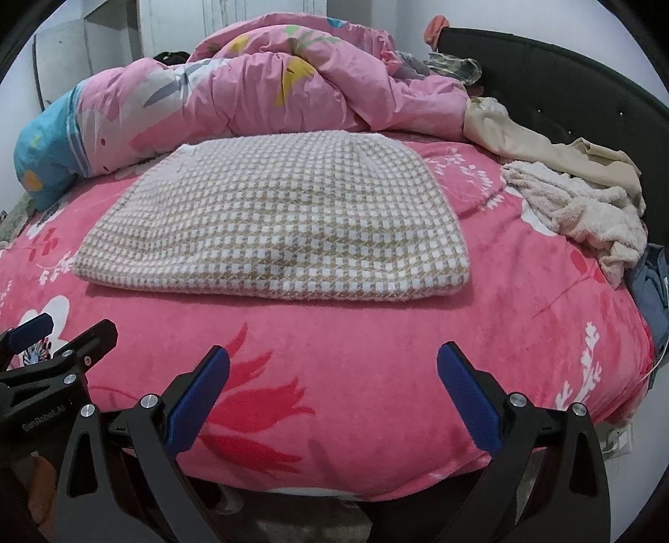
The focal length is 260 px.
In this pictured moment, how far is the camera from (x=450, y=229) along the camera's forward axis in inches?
9.11

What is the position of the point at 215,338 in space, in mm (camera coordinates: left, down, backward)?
(101, 55, -206)

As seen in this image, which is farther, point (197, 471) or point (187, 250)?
point (187, 250)

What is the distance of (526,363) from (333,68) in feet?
1.880

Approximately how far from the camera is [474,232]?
0.944ft

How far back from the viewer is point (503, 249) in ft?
0.870

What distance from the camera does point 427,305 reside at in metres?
0.222

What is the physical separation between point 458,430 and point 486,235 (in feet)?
0.774

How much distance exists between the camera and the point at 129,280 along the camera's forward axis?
8.69 inches

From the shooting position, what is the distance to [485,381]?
0.252 ft

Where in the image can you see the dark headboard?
(564, 83)

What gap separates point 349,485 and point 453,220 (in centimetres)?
26.0

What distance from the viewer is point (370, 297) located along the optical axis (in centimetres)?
22.1

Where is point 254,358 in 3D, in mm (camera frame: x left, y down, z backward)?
(62, 67, -196)

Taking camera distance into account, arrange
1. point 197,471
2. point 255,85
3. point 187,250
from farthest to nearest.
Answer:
point 255,85, point 187,250, point 197,471

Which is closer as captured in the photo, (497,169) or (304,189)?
(304,189)

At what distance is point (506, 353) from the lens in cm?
18.3

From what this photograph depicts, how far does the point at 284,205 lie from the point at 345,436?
0.213 metres
